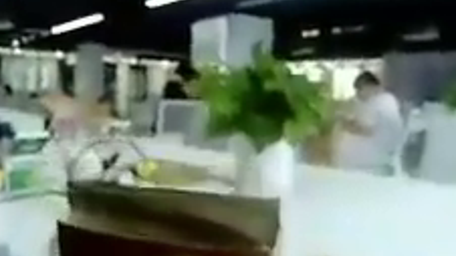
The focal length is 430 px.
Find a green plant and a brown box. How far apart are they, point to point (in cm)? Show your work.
Green plant: pixel (267, 103), depth ≈ 97.1 cm
Brown box: pixel (118, 226), depth ≈ 21.5 cm
Gap across the image ≈ 13.0 cm
Depth gap = 97.1 − 21.5 = 75.6 cm
Distance = √(gap across the image² + depth gap²) = √(13.0² + 75.6²) = 76.7 cm
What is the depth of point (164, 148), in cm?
158.4
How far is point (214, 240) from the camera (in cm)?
20.2
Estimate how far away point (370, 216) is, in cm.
77.0
